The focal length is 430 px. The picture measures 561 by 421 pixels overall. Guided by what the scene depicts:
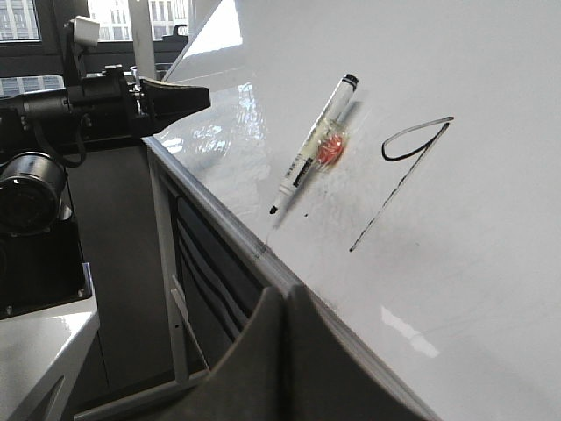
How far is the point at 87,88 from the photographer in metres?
0.42

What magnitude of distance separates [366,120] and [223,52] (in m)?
0.43

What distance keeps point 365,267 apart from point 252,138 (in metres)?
0.26

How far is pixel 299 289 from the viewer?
110 mm

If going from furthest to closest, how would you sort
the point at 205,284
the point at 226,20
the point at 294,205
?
the point at 226,20, the point at 205,284, the point at 294,205

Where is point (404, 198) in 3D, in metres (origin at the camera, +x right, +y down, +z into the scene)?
(0.083, -0.002, 0.297)

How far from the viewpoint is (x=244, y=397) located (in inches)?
2.58

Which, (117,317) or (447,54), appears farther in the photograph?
(117,317)

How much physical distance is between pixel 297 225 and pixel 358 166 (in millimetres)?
73

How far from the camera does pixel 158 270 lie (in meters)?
1.06

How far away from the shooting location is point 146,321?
43.92 inches

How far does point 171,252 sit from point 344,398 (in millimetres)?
978

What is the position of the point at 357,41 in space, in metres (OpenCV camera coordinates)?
(0.074, -0.162, 0.436)

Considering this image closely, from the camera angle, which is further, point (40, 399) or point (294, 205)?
point (40, 399)

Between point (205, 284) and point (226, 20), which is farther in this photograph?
point (226, 20)

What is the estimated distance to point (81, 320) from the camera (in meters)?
0.47

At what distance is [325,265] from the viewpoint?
1.058 feet

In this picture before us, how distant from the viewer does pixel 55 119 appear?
16.31 inches

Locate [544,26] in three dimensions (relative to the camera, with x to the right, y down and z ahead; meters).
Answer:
(0.169, -0.113, 0.281)

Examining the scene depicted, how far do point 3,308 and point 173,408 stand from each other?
0.49m

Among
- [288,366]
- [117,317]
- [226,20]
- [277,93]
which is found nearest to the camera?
[288,366]

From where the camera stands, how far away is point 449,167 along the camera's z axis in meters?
0.28

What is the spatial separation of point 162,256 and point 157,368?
14.92 inches
